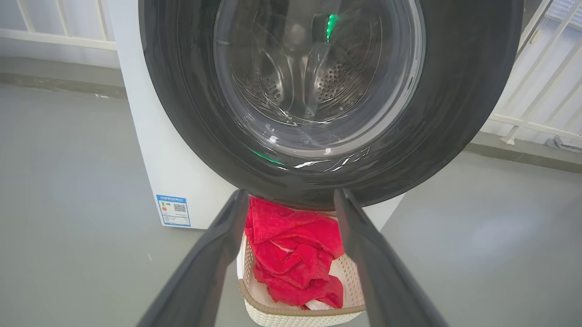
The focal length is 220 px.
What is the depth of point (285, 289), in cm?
46.4
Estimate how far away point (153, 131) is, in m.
0.40
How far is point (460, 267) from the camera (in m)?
0.76
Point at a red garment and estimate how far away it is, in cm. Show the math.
Pixel: (293, 237)
Edge pixels: (252, 250), (341, 255)
Size in pixels = √((341 - 252)² + (255 - 250)²) = 89 px
True size ≈ 20.0 cm
Depth = focal length × true size / size in pixels = 220 × 20.0 / 89 = 49.4 cm
